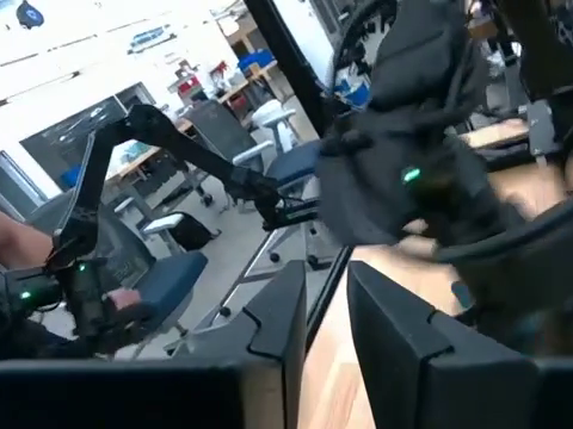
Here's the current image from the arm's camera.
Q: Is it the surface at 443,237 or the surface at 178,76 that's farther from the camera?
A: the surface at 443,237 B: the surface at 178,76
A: B
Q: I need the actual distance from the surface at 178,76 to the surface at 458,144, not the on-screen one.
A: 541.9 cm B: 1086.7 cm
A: A
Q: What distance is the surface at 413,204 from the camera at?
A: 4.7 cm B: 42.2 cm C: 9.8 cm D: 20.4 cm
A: D
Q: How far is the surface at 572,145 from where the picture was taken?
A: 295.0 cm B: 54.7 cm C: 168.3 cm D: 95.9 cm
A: B
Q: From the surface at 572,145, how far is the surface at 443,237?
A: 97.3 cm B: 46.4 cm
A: B
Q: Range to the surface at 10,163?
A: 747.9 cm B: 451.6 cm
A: B
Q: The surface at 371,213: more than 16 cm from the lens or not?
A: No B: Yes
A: B
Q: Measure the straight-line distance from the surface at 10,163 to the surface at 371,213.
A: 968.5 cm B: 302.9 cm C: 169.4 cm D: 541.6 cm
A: D
